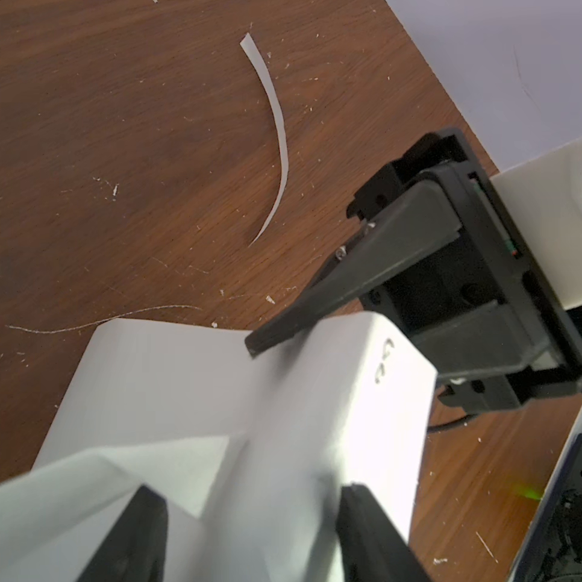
1. Could you estimate how far the loose white strip near (264, 80) is from the fingertips of the gripper? Report lengths in metres. Answer in JSON.
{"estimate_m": 0.409}
